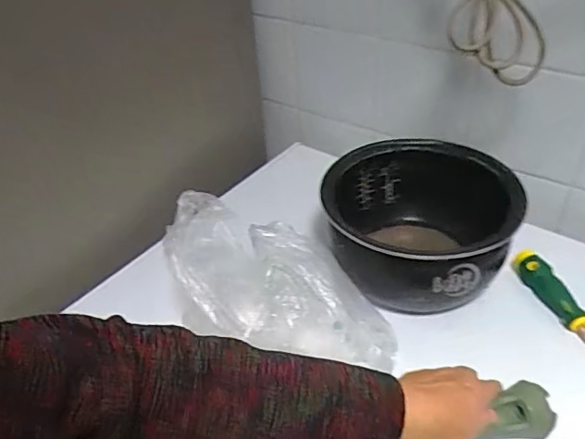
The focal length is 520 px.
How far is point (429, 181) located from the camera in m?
0.690

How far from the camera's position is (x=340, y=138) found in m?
0.933

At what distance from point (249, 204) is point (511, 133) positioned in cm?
41.0

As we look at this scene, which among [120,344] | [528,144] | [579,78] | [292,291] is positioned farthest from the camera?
[528,144]

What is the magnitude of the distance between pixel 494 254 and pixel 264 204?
14.33 inches

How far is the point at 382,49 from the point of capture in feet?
2.623

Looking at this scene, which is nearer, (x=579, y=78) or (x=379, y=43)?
(x=579, y=78)

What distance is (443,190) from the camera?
0.689 metres

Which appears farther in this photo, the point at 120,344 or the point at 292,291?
the point at 292,291

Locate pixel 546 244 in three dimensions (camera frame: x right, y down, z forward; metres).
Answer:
(0.346, 0.035, 0.703)

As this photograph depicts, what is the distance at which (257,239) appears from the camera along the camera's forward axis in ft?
1.762

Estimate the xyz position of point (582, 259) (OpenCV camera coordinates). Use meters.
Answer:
(0.385, 0.053, 0.685)

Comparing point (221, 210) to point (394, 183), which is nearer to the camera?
point (221, 210)

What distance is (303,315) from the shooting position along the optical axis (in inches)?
18.76

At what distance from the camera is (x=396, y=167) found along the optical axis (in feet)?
2.263

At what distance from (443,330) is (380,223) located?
0.166 m

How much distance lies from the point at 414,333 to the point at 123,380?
434 mm

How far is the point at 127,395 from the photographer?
341 mm

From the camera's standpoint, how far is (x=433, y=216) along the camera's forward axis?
0.706 metres

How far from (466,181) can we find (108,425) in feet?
1.694

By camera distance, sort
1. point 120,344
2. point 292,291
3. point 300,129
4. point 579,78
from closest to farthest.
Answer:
1. point 120,344
2. point 292,291
3. point 579,78
4. point 300,129

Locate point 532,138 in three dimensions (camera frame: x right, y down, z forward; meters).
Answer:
(0.355, -0.120, 0.764)

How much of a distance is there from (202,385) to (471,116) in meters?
0.604
